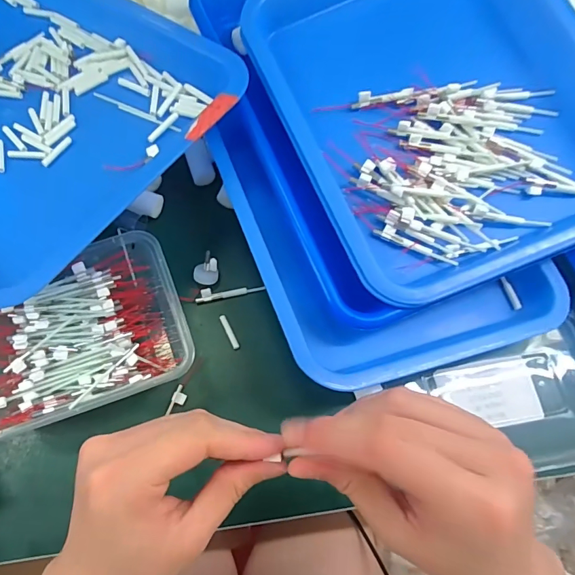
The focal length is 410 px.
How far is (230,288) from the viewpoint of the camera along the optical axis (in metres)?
0.354

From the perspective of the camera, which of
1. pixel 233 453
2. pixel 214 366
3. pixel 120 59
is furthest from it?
pixel 120 59

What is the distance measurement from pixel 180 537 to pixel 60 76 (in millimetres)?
372

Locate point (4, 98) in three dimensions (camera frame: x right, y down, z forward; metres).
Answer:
(-0.237, -0.154, 0.332)

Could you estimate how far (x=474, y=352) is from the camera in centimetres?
30.9

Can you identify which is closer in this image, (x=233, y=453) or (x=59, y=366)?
(x=233, y=453)

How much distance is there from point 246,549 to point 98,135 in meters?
0.511

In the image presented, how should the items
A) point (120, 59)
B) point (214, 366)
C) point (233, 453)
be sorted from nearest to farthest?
1. point (233, 453)
2. point (214, 366)
3. point (120, 59)

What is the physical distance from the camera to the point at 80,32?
37.6 centimetres

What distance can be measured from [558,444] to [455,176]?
21.4 centimetres

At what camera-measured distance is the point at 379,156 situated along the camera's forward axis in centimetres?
34.5

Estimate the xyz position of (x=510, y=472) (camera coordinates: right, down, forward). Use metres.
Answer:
(0.081, 0.071, 0.158)

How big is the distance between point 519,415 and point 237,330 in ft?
0.737

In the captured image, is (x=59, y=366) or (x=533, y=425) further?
(x=533, y=425)

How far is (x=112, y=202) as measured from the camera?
293 mm

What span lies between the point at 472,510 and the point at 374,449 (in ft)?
0.124

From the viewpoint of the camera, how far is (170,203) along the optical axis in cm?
38.1

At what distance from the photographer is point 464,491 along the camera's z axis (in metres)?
0.147

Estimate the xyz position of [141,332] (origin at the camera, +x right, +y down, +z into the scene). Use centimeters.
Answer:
(-11.4, 3.6, 29.8)

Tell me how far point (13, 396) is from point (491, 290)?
15.01 inches

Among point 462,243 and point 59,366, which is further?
point 462,243

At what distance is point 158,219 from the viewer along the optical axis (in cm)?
37.2

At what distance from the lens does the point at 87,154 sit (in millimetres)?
314
